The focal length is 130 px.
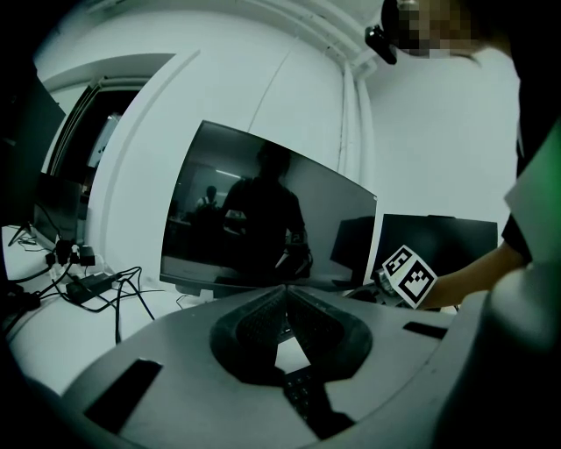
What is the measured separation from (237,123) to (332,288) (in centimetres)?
72.8

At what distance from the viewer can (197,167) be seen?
237 millimetres

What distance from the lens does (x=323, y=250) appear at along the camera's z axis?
355 millimetres

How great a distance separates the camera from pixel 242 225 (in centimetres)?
27.6

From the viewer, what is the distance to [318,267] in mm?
352

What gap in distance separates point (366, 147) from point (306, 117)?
1.542ft

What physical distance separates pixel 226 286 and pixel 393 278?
32.8 cm

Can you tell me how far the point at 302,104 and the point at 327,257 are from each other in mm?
807

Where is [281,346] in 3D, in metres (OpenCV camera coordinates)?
(-0.001, 0.284, 0.238)

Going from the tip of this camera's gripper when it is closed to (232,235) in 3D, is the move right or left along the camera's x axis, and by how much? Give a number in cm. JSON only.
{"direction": "left", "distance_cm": 11.3}

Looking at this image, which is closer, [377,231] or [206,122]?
[206,122]

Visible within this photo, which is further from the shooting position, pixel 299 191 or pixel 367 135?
pixel 367 135

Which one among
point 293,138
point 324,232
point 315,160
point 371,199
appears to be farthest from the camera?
point 315,160

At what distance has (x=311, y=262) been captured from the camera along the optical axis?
1.123 feet

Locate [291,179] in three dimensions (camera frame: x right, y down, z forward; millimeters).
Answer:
(22, -108, 316)

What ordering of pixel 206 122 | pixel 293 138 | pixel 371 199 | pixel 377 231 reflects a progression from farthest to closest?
pixel 377 231 > pixel 293 138 > pixel 371 199 > pixel 206 122

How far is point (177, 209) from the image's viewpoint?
0.225m

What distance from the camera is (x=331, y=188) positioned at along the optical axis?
36.3 cm

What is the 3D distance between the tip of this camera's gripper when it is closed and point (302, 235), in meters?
0.226

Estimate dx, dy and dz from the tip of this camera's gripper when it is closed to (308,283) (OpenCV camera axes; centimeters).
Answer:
(6.2, 11.2, 23.0)

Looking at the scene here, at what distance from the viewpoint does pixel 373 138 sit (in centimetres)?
75.9

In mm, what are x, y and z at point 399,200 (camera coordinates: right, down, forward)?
(754, -147, 686)

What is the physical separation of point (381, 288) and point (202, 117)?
78.7cm

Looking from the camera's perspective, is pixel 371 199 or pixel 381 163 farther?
pixel 381 163

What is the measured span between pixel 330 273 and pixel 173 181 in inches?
24.23

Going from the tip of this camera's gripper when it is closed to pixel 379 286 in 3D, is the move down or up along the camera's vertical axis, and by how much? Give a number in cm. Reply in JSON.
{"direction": "down", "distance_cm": 6.6}

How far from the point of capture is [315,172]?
0.341 metres
